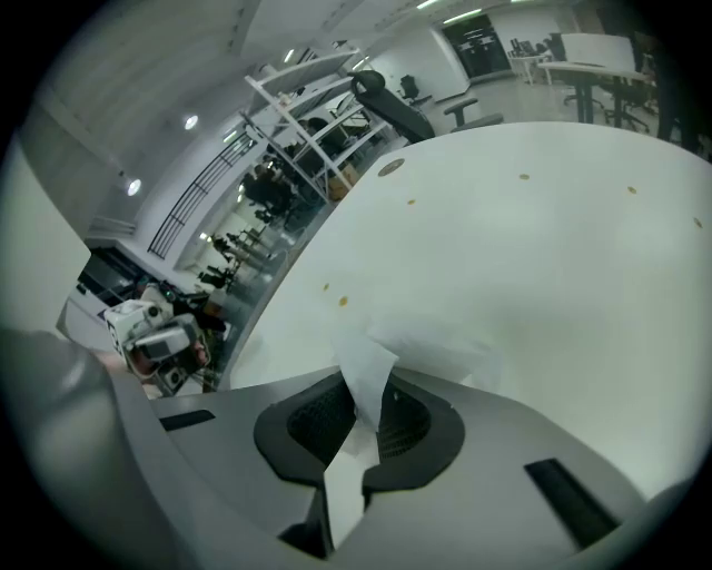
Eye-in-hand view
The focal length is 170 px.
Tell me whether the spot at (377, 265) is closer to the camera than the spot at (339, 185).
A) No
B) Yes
B
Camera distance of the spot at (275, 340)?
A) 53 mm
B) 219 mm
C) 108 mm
B
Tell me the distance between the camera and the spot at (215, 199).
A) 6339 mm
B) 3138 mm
B
